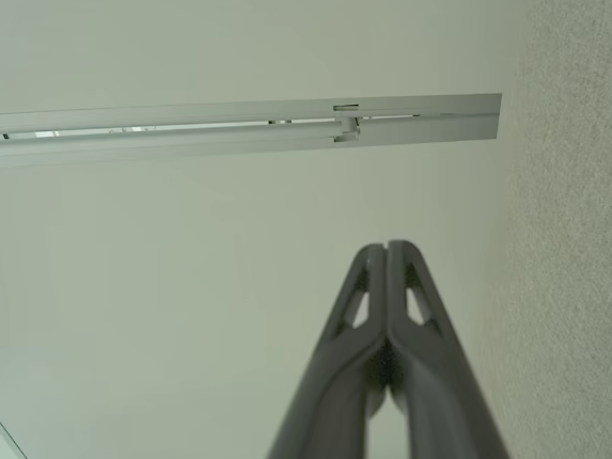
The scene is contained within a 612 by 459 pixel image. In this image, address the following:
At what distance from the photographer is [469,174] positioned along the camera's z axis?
0.784m

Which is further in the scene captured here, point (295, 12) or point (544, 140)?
point (295, 12)

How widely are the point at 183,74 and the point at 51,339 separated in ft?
1.722

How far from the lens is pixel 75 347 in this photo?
3.114 feet

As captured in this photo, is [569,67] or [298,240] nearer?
[569,67]

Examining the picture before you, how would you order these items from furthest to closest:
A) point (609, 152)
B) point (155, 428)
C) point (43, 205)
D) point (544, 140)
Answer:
point (155, 428) > point (43, 205) > point (544, 140) > point (609, 152)

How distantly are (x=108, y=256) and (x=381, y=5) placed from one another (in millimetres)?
552

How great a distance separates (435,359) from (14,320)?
986 mm

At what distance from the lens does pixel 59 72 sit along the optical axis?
70.5 centimetres

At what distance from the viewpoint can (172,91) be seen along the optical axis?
2.366 feet

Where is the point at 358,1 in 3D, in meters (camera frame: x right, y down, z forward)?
(0.065, -0.286, 0.649)

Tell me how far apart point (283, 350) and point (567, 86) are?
0.787 meters

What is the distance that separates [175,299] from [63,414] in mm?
358

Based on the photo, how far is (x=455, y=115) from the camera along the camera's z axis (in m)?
0.732

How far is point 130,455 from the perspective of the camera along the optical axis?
111.7 centimetres

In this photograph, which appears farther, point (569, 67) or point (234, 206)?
point (234, 206)

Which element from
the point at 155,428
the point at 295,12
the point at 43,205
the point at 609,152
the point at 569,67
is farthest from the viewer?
the point at 155,428

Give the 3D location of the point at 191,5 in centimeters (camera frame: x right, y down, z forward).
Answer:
(-13.9, -27.4, 65.5)

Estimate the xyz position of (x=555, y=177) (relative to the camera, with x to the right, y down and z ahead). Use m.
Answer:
(0.142, -0.029, 0.285)

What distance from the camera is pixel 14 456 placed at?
1100 mm

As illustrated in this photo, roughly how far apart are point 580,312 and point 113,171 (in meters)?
0.672

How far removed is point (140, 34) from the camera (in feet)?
2.219

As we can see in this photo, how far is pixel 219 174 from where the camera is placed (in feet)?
2.563
